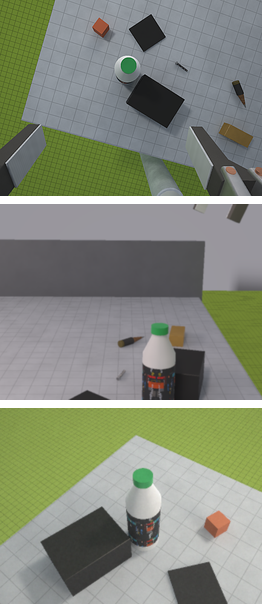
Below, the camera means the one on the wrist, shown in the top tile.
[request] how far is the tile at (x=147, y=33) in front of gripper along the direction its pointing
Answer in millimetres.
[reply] 402 millimetres
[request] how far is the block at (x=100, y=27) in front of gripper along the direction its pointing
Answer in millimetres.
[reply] 371 millimetres
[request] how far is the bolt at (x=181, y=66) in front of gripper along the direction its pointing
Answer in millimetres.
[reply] 371 millimetres
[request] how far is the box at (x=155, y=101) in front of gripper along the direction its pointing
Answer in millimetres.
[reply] 278 millimetres
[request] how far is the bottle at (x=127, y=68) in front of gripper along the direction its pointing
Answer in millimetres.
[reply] 201 millimetres
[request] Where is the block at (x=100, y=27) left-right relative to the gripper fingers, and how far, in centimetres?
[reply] left by 6.8 centimetres
